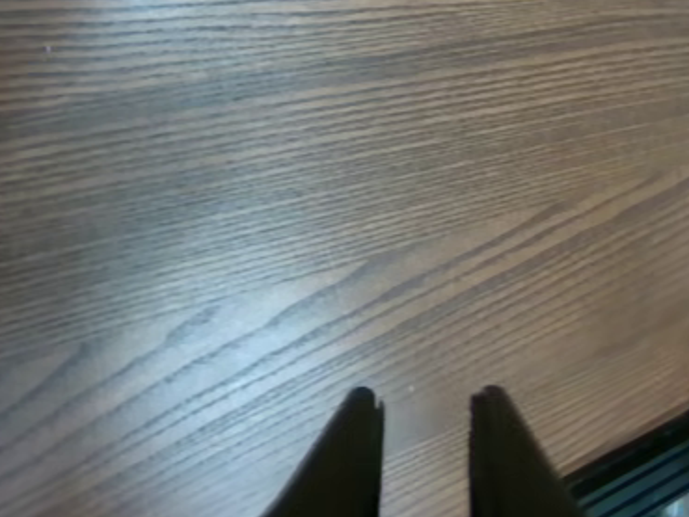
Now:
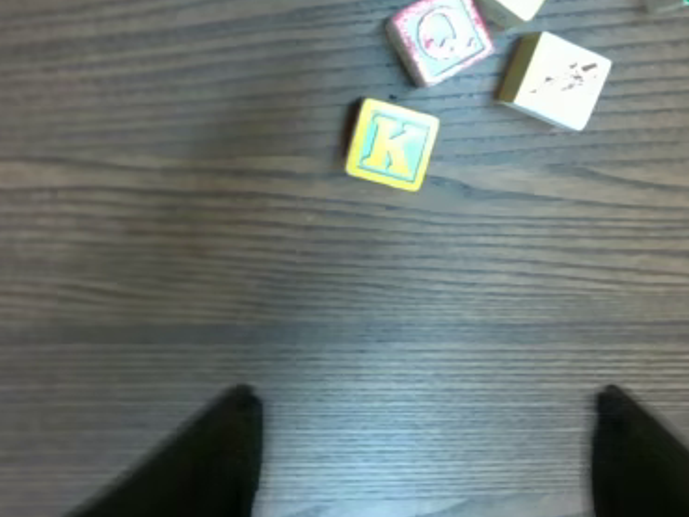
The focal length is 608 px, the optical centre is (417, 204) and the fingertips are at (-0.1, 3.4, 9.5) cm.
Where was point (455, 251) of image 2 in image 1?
out of view
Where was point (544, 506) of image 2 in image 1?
[444, 249]
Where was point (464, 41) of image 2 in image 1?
out of view
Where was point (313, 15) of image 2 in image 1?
out of view
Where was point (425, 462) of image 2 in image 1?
[316, 231]
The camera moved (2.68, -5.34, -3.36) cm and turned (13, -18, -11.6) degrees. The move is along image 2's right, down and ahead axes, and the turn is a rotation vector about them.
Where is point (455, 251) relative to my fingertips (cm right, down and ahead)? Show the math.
Same point in image 1: out of view, so can't triangulate
Estimated depth ≈ 27.1 cm
Right of the camera = (x - centre x) × depth / focal length = (455 - 417) × 27.1 / 608 = 1.7 cm
Down from the camera = (y - centre y) × depth / focal length = (251 - 204) × 27.1 / 608 = 2.1 cm
From the fingertips = (right, down, depth) - fingertips = (1.7, 2.1, 27.1) - (-0.1, 3.4, 9.5) = (1.8, -1.3, 17.6) cm
Would the fingertips close on that exact spot? no
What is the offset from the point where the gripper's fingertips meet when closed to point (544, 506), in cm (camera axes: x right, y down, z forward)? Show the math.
Same point in image 1: (444, 249)
Lens distortion: small
With the camera's turn undone = (444, 249) rotated by (-13, 18, 11.6) degrees = (624, 427)
Shift in x = 624 - 544 = 80 px
Pixels from centre = 624 - 417 = 207 px
Depth = (focal length × move right - pixels from centre × move ahead) / shift = (608 × 2.68 - 207 × (-3.36)) / 80 = (1629.44 - (-695.52)) / 80 = 2324.96 / 80 = 29.1 cm
Right of the camera = (x - centre x) × depth / focal length = (544 - 417) × 29.1 / 608 = 6.1 cm
Down from the camera = (y - centre y) × depth / focal length = (506 - 204) × 29.1 / 608 = 14.5 cm
From the fingertips = (right, down, depth) - fingertips = (6.1, 14.5, 29.1) - (-0.1, 3.4, 9.5) = (6.2, 11.1, 19.6) cm
Would the fingertips close on that exact spot? no
